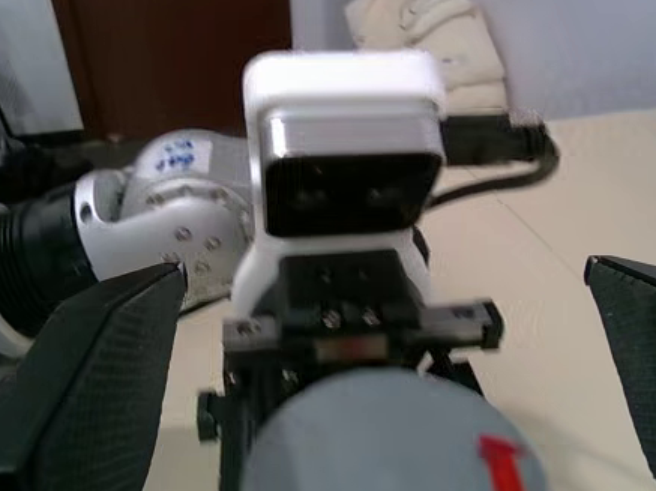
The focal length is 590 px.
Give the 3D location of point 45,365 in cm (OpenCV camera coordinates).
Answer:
(-3.2, 1.3, 6.7)

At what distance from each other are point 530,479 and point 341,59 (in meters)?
0.090

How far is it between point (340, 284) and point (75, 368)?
0.092m

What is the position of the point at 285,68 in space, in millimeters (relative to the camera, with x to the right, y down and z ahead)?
(-9, -38, 125)

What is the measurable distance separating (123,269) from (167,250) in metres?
0.017

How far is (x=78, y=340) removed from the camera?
71 mm

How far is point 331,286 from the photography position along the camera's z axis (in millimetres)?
152

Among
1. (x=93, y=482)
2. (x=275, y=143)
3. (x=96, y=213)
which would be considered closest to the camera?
(x=93, y=482)

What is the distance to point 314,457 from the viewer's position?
0.089 meters

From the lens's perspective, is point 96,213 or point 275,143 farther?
point 96,213

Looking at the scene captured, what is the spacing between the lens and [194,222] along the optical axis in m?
0.209

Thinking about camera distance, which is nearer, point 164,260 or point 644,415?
point 644,415

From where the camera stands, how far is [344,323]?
0.144 meters

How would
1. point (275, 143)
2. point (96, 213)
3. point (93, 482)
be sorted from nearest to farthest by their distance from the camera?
point (93, 482) < point (275, 143) < point (96, 213)

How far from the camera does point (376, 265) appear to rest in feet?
0.521

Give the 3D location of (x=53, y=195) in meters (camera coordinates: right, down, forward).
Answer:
(-0.103, -0.019, 0.224)

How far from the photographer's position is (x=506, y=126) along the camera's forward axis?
14.9 centimetres

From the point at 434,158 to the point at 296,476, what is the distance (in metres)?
0.072

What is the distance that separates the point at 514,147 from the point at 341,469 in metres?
0.097

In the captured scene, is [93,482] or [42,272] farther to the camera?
[42,272]

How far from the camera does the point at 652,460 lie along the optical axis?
8.3 cm

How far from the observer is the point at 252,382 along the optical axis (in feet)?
0.470

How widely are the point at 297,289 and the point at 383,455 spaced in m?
0.068
